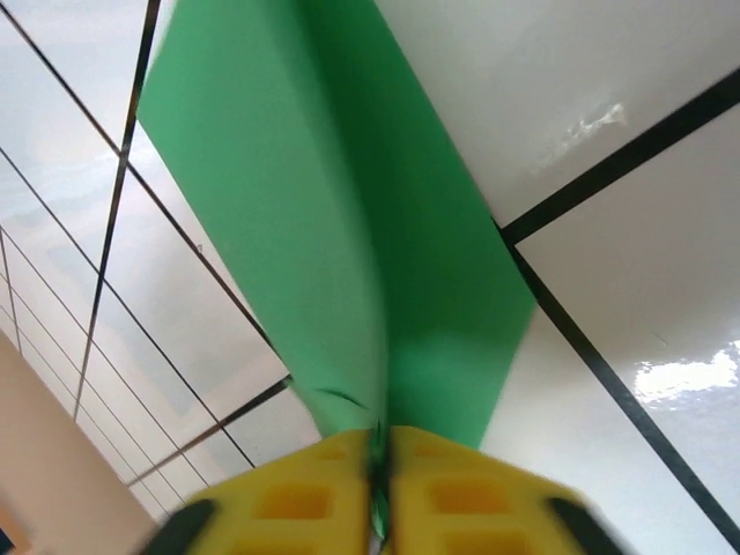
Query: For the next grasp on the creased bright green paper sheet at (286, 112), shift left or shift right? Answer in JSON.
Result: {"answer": "left"}
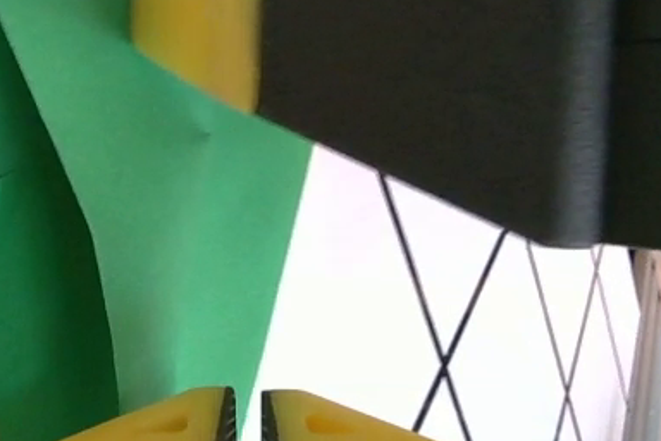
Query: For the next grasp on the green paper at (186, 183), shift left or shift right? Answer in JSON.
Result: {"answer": "left"}
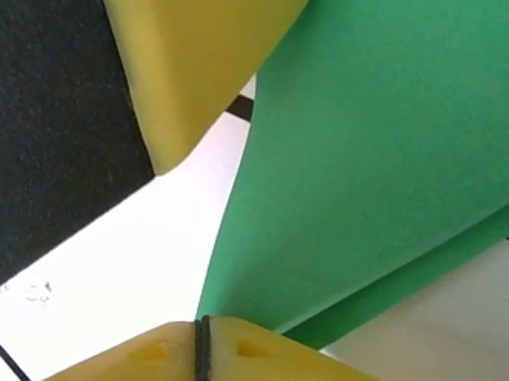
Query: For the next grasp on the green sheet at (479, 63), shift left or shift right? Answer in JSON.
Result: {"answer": "right"}
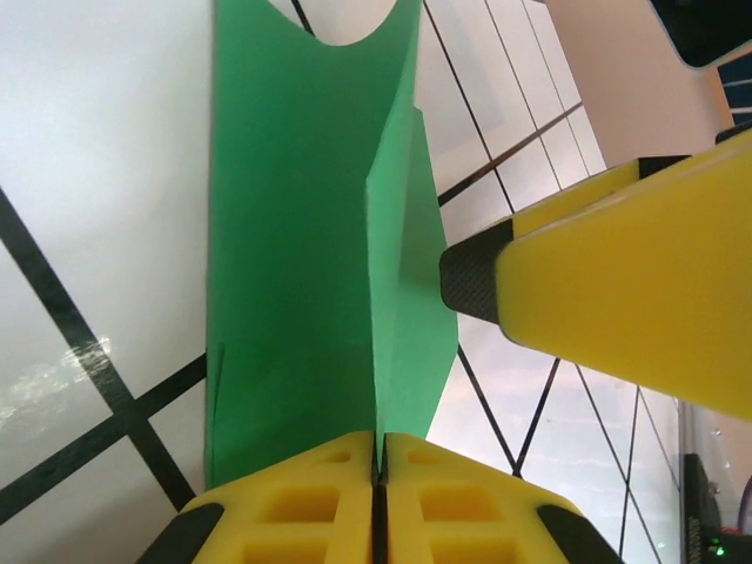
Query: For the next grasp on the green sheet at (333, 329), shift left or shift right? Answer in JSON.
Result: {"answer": "left"}
